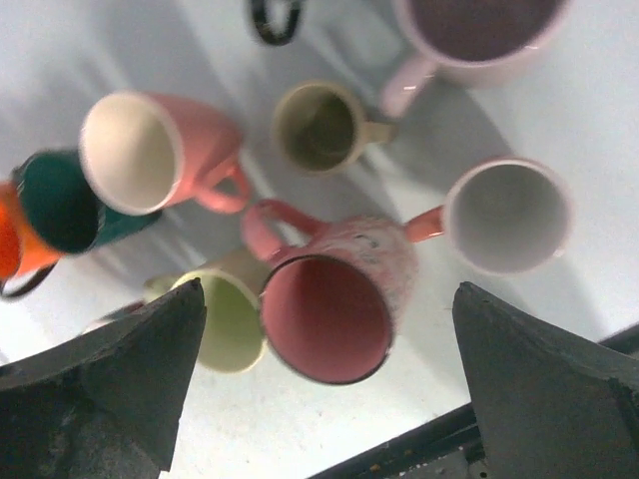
Question: From this vantage point, how far off is the white mug at (505, 215)?
Answer: 301 millimeters

Question: From this vantage point, how far off is the surface at (571, 176)?
Answer: 298 millimeters

Question: From this vantage point, how far off is the surface at (611, 134)?
Answer: 282 millimeters

